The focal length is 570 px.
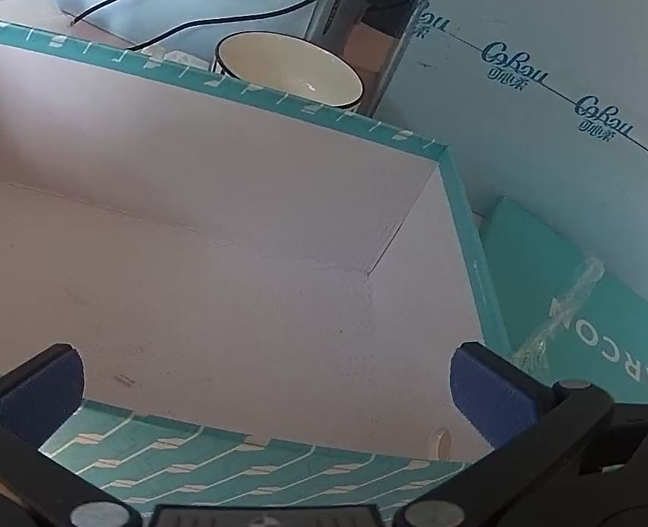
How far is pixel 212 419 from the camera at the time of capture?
0.279 m

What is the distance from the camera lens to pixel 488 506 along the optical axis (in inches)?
2.61

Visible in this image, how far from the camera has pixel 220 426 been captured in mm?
278

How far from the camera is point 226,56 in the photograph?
377mm

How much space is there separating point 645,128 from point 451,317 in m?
0.266

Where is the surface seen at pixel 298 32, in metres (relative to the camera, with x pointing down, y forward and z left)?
(-0.179, 0.418, 0.017)

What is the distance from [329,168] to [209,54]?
19.7 cm

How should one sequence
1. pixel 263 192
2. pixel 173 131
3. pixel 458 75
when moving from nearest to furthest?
1. pixel 173 131
2. pixel 263 192
3. pixel 458 75

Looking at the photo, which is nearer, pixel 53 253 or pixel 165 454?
pixel 165 454

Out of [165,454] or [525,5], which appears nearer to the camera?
[165,454]

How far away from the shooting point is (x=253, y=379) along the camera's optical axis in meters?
0.304

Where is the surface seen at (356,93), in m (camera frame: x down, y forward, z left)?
(-0.120, 0.391, -0.024)

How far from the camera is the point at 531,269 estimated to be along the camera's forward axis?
16.28 inches

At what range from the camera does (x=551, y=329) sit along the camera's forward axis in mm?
367

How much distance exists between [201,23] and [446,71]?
194 mm

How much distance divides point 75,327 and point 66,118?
0.116m

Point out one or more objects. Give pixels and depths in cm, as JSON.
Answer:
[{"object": "open teal box", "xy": [464, 240], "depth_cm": 27.2}, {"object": "white bowl", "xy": [289, 72], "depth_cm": 42.1}]

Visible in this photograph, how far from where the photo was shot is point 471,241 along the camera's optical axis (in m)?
0.265
